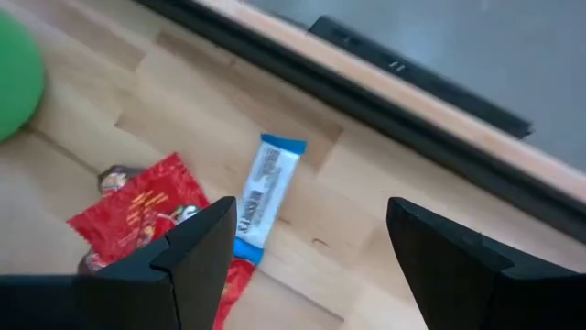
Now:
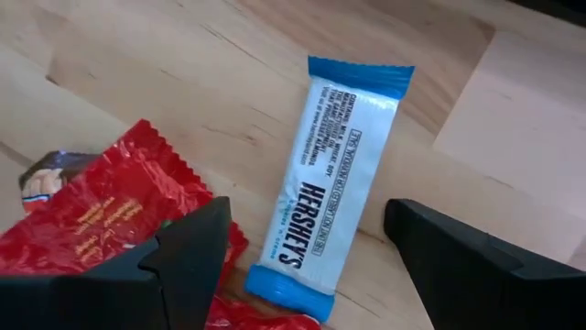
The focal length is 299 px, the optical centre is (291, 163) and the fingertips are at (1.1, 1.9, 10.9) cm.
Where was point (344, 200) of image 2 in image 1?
[270, 199]
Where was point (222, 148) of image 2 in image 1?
[212, 171]
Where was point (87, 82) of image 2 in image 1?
[140, 129]
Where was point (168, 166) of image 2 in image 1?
[183, 178]
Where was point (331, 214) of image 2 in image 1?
[264, 206]
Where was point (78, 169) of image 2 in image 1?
[134, 175]
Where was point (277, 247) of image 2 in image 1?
[238, 222]
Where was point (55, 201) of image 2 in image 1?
[119, 191]
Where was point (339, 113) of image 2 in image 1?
[273, 159]
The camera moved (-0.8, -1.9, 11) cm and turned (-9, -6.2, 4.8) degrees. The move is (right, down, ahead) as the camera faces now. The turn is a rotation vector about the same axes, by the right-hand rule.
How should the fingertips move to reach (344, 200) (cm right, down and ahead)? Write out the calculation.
Match in image 1: (270, 199)
Lens distortion: small
Corrected for the turn = (270, 199) rotated by (9, 6.2, -4.8) degrees = (304, 152)
Shift in y = 152 - 200 = -48 px
Pixels from centre = 152 - 163 = -11 px
Depth = (focal length · move down - pixels from centre · move ahead) / shift = (299 · (-1.9) - (-11) · 11) / (-48) = (-568.1 - (-121)) / (-48) = -447.1 / (-48) = 9.3 cm
Right of the camera = (x - centre x) · depth / focal length = (344 - 291) · 9.3 / 299 = 1.6 cm
Down from the camera = (y - centre y) · depth / focal length = (200 - 163) · 9.3 / 299 = 1.2 cm
Offset = (right, down, depth) - fingertips = (1.6, 1.2, 9.3) - (1.1, 1.9, 10.9) = (0.5, -0.7, -1.6) cm
Would the fingertips close on that exact spot? maybe
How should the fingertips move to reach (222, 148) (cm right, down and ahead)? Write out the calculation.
Match in image 1: (212, 171)
Lens distortion: small, but there's too little parallax to triangulate reliably
Estimated depth ≈ 11.6 cm
Right of the camera = (x - centre x) · depth / focal length = (222 - 291) · 11.6 / 299 = -2.7 cm
Down from the camera = (y - centre y) · depth / focal length = (148 - 163) · 11.6 / 299 = -0.6 cm
Offset = (right, down, depth) - fingertips = (-2.7, -0.6, 11.6) - (1.1, 1.9, 10.9) = (-3.8, -2.5, 0.7) cm
Would the fingertips close on that exact spot? no
